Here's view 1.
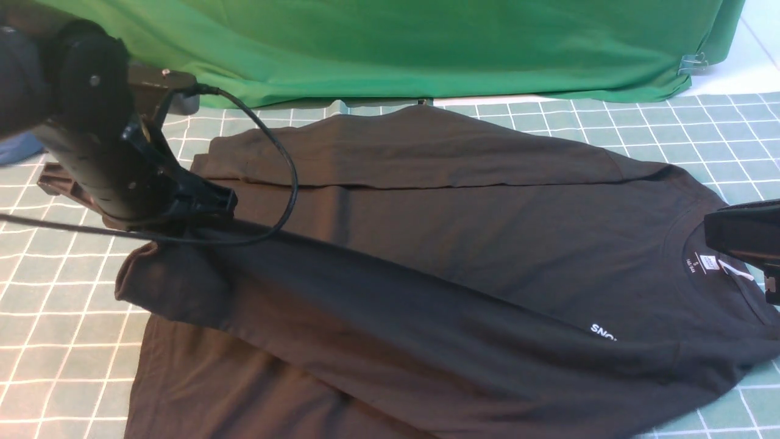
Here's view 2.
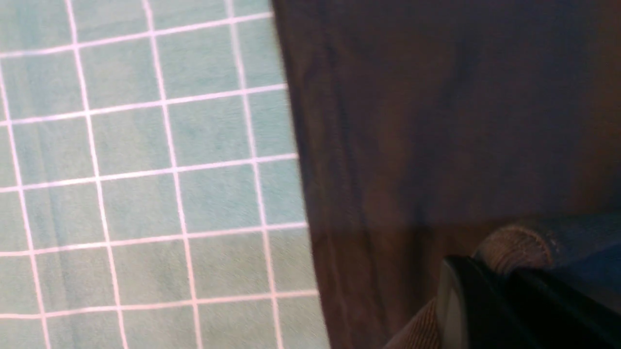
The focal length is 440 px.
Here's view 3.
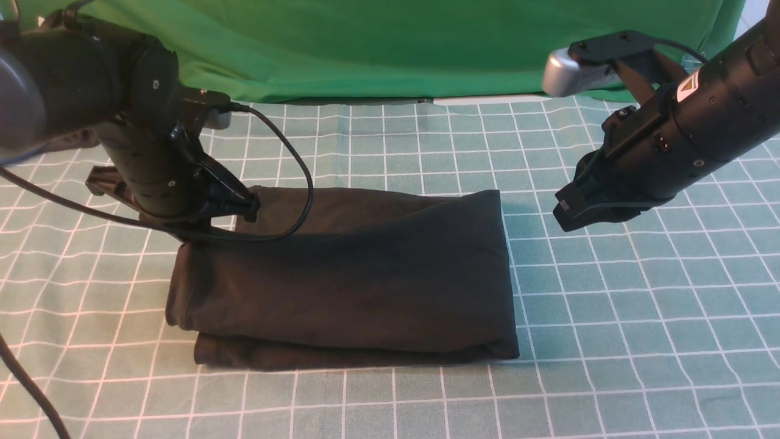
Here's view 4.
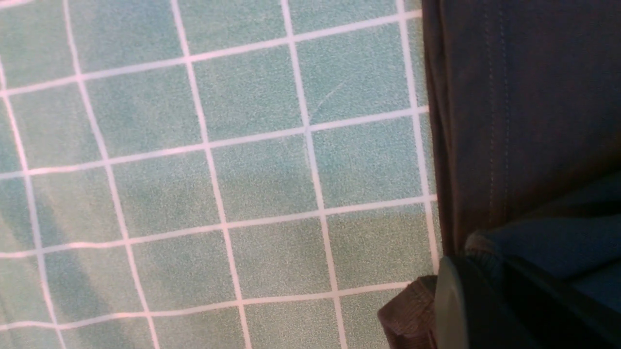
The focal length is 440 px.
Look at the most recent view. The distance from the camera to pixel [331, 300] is 8.0 inches.
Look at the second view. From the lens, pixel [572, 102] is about 8.3 inches away.
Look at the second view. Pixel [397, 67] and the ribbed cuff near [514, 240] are 5.3 inches apart.
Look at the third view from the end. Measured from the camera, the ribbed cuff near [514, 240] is 4.7 inches away.
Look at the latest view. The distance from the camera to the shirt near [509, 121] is 6.9 inches.
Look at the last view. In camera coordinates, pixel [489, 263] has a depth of 4.3 inches.
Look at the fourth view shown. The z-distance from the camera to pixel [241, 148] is 7.7 inches.
